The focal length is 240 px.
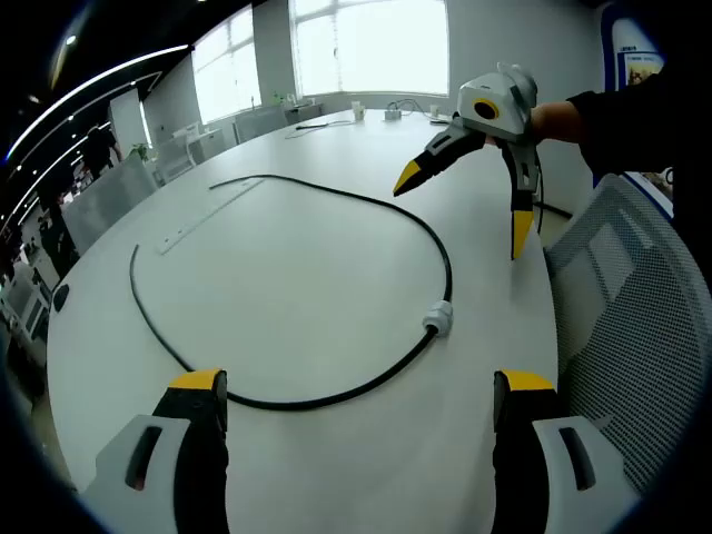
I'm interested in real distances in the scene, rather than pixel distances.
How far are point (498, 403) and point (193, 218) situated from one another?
54.5 cm

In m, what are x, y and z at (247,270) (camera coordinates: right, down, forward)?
(-0.139, 0.002, 0.266)

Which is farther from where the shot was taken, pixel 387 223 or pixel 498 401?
pixel 387 223

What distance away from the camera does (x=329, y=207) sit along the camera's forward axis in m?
0.365

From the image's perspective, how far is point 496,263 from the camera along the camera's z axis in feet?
0.835

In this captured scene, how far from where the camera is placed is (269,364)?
0.587 ft

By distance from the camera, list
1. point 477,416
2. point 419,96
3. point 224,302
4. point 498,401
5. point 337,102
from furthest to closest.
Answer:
point 337,102 > point 419,96 > point 224,302 > point 477,416 > point 498,401

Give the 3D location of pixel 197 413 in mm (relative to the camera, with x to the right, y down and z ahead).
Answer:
(-59, 52, 58)

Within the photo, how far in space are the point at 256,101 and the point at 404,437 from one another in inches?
148.33

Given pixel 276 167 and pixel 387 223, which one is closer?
pixel 387 223

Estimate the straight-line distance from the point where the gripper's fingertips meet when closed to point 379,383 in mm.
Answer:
54

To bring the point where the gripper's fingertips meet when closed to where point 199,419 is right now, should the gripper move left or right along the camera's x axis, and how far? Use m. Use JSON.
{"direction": "left", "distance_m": 0.059}

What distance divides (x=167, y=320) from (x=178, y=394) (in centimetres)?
21.9

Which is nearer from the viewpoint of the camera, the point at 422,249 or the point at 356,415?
the point at 356,415

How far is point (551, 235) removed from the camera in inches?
60.73

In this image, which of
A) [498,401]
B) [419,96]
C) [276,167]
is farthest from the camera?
[419,96]

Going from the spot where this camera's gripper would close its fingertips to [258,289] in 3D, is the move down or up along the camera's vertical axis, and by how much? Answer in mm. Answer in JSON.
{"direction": "up", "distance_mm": 36}

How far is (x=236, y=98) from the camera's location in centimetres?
256.0

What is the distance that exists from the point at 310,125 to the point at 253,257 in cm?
116.7

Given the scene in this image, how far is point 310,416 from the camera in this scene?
14.7cm

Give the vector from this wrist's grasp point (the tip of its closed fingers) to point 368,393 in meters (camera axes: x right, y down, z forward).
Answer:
(0.003, 0.035, 0.045)

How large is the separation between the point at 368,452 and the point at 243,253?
279 millimetres

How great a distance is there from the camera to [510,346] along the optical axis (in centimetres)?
17.5

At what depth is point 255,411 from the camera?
148 mm

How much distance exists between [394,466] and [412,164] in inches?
11.82

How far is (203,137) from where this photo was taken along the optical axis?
2.425m

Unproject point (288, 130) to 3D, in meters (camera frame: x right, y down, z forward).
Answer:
(-0.386, -0.748, 1.068)
